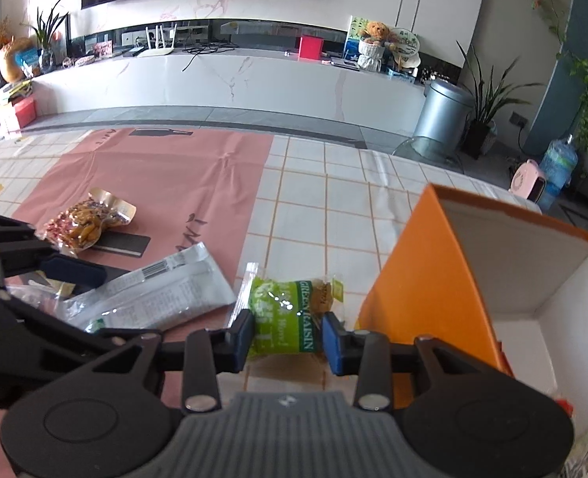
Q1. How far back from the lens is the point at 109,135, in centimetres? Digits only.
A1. 36.3

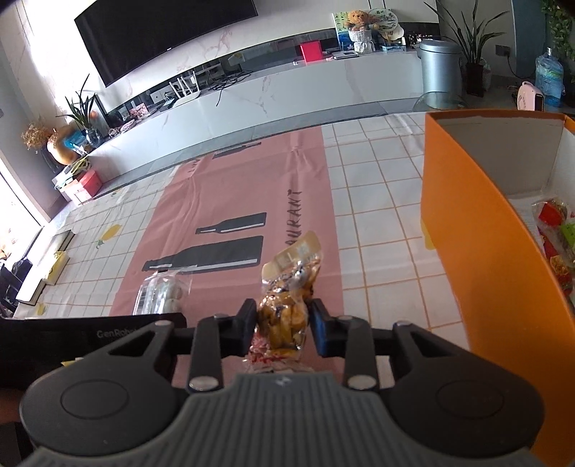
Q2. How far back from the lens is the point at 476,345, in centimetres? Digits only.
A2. 15.7

